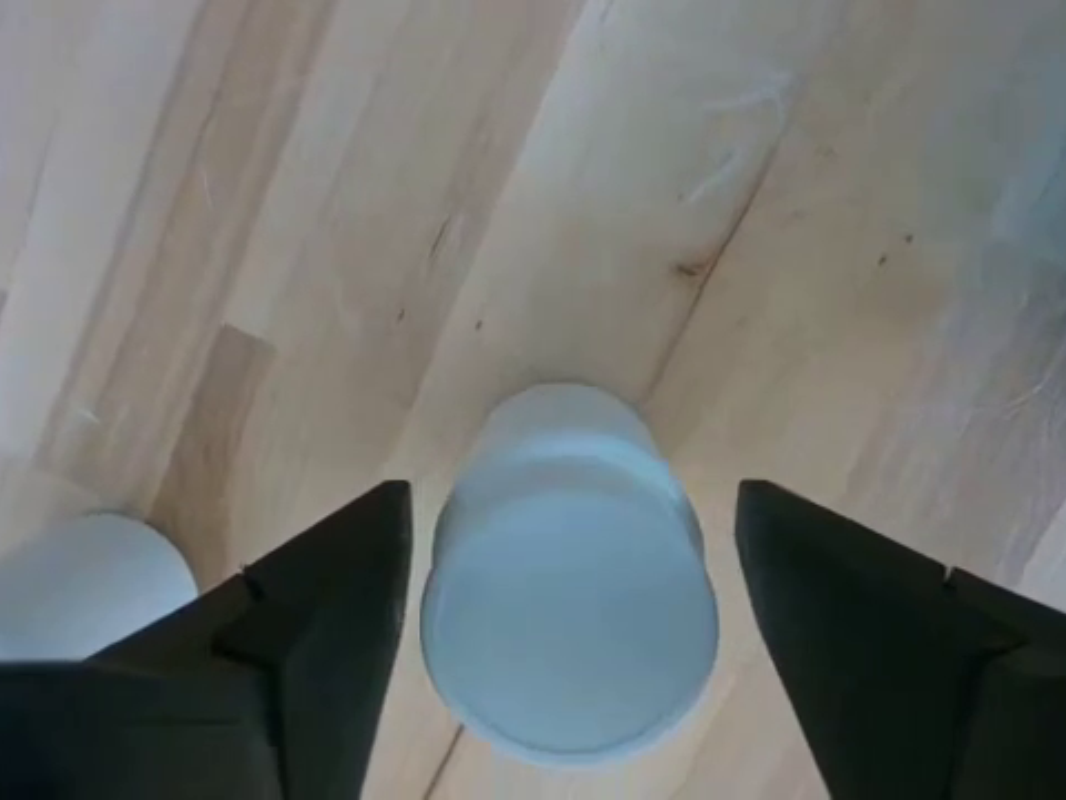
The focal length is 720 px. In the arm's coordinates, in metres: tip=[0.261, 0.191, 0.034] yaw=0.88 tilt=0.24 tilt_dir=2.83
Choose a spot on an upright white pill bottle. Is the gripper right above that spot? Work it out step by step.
Upright white pill bottle: pixel (571, 583)
Spot straight below the gripper: (593, 516)
Error right in the image ≈ -0.002 m
Error up in the image ≈ -0.001 m
Image right, in the arm's axes = (cos(yaw), sin(yaw)) = (cos(0.88), sin(0.88)) = (0.637, 0.771)
Image up, in the arm's axes = (-sin(yaw), cos(yaw)) = (-0.771, 0.637)
Move = error right * image right + error up * image up = -0.002 * (0.637, 0.771) + (-0.001) * (-0.771, 0.637) = (-0.001, -0.002) m
Goal = tip + move = (0.261, 0.191) + (-0.001, -0.002) = (0.260, 0.189) m
Distance to move = sqrt((-0.001)^2 + (-0.002)^2) = 0.002 m
Lined up (within 0.02 m)? 0.002 < 0.02, so yes
